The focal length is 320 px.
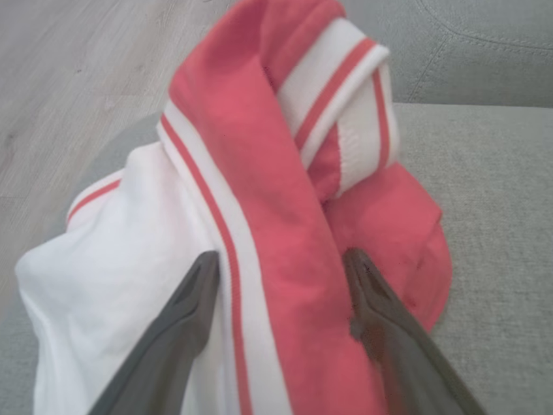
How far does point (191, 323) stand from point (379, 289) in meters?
0.05

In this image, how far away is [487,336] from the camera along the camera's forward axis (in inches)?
4.35

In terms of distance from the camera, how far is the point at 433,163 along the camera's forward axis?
6.28 inches

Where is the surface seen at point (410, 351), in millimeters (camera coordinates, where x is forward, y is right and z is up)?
(66, 29, -31)

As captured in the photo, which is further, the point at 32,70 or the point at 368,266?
the point at 32,70

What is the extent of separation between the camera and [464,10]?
0.30 m

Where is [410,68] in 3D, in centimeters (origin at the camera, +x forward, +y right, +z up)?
(33.6, 13.8, 14.3)

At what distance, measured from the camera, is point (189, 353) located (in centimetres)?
7.5

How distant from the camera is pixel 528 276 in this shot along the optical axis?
122mm

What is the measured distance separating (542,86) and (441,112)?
0.632 feet

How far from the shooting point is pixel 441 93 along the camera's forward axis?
32.2 centimetres

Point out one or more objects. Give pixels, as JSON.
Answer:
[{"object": "garment", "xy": [268, 211]}]

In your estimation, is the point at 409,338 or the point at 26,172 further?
the point at 26,172

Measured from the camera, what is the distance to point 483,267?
126mm

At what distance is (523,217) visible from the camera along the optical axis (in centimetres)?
13.8

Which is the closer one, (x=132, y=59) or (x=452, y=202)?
(x=452, y=202)

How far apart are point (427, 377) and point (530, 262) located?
9.9cm

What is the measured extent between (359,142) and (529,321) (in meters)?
0.10
